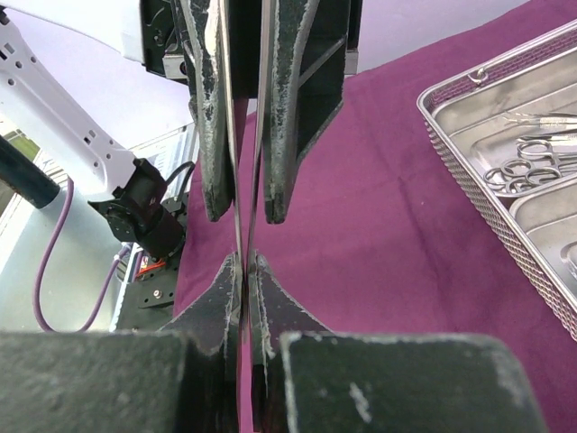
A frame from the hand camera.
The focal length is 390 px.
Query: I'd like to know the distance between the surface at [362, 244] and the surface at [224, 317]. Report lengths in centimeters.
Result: about 37.1 centimeters
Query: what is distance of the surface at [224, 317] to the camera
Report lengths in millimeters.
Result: about 84 millimeters
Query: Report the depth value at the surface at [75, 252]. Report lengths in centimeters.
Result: about 65.0 centimeters
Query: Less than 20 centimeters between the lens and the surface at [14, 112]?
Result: nope
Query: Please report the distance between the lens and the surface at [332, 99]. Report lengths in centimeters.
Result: about 14.9 centimeters
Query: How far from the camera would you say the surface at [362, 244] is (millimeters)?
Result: about 443 millimeters
